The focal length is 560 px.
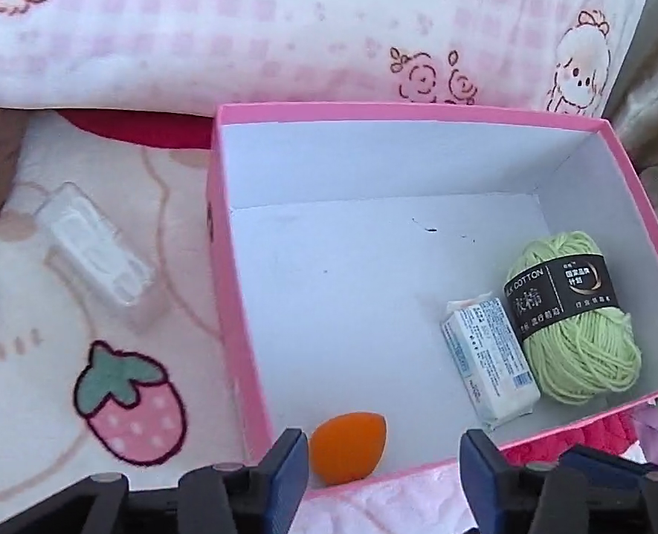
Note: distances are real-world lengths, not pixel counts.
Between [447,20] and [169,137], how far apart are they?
22.6cm

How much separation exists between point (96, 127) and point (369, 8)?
21.6cm

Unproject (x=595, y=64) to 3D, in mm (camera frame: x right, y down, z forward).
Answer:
(247, -199, 461)

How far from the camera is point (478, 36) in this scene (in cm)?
40.3

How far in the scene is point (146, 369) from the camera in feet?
1.062

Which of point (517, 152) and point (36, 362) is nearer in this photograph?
point (36, 362)

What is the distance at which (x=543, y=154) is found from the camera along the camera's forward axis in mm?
401

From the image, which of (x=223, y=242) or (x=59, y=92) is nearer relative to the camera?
(x=223, y=242)

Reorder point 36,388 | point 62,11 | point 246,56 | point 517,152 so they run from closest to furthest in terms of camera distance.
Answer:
point 62,11 → point 36,388 → point 246,56 → point 517,152

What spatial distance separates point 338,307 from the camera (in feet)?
1.224

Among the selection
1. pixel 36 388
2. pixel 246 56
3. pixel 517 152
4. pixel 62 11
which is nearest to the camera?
pixel 62 11

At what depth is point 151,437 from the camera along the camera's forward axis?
12.04 inches

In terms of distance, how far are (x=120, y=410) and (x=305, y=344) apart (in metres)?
0.124

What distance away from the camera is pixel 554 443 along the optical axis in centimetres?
36.3

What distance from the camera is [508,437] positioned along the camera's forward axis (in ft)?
1.163

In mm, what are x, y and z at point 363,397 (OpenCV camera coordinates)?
(21, 83, 349)

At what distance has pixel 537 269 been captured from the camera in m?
0.359

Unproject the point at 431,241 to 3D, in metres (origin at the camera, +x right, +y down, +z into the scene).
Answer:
(0.077, -0.020, 0.413)

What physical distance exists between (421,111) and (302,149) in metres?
0.076

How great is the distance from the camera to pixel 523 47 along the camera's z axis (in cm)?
41.6

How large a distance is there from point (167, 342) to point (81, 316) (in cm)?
6.0

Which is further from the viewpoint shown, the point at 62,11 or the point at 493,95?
the point at 493,95

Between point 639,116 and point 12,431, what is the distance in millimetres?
739
